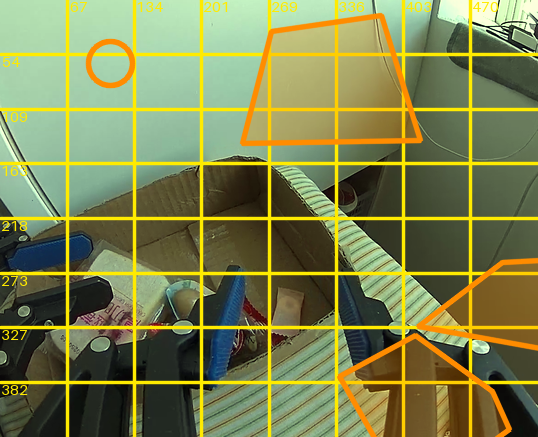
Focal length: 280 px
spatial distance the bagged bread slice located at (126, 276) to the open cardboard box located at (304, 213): 15.4 centimeters
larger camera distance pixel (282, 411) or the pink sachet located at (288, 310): The pink sachet located at (288, 310)
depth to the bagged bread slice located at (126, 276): 20.4 centimeters
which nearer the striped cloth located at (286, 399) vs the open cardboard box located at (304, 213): The striped cloth
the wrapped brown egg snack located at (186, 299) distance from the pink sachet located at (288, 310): 7.8 centimeters
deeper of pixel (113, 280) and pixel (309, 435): Pixel (113, 280)
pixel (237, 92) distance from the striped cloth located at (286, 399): 29.2 centimeters
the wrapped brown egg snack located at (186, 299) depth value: 19.4 centimeters
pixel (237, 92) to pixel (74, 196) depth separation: 4.2 centimeters
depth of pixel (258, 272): 24.7 centimeters
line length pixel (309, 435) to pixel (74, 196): 29.9 centimeters
